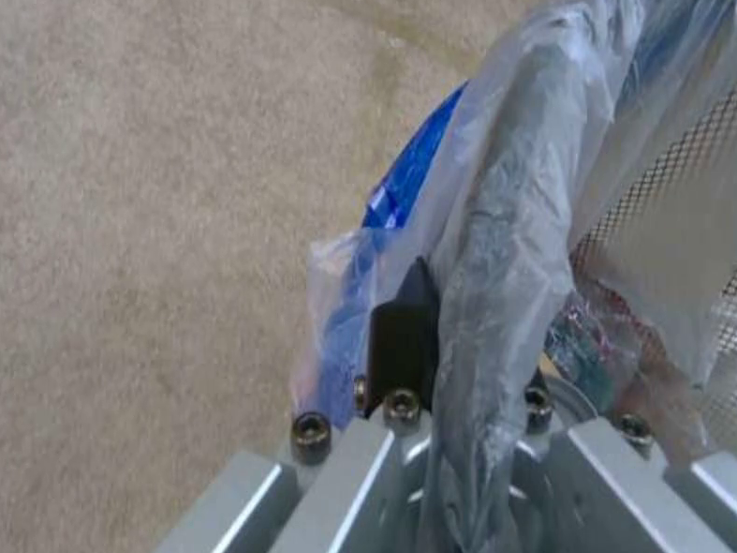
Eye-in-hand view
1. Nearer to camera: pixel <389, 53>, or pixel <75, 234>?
pixel <75, 234>
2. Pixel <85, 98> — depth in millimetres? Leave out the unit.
512
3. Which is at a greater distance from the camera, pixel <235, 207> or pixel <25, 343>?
pixel <235, 207>
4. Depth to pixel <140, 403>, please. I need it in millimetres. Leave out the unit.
419
